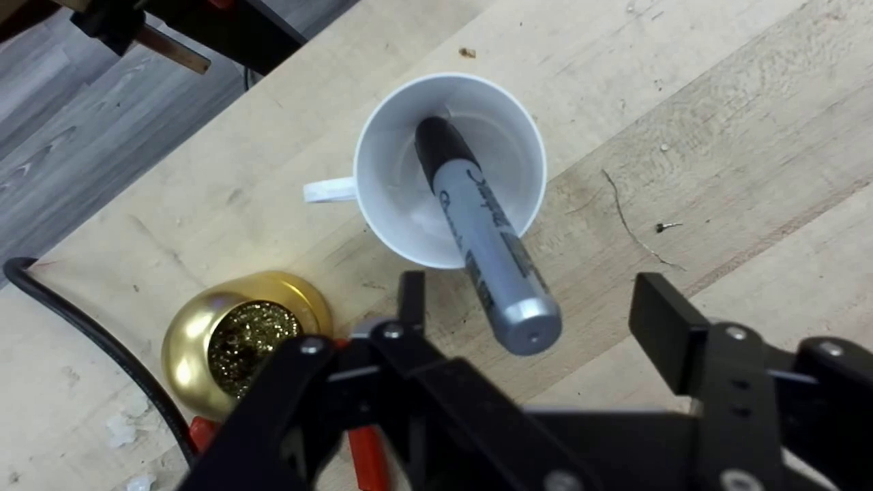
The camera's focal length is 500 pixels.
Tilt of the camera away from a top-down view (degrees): 8
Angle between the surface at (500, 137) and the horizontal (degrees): 61
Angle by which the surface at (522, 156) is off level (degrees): 69
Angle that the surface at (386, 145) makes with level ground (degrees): 73
